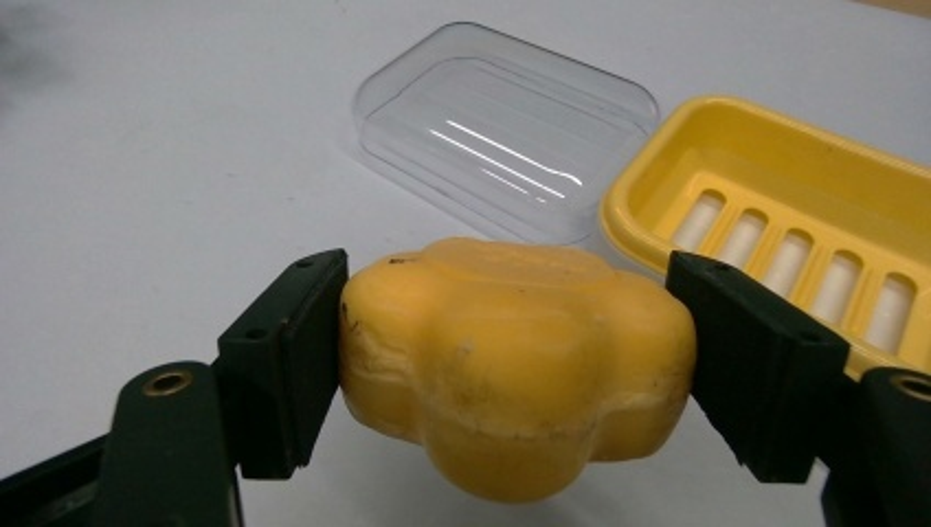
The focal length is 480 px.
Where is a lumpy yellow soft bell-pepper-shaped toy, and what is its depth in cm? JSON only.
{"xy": [519, 348], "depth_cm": 6.6}
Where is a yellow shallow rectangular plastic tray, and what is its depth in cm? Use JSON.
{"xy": [747, 189], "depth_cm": 19.8}
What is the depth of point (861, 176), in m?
0.17
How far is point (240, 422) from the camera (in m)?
0.07
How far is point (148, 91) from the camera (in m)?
0.27
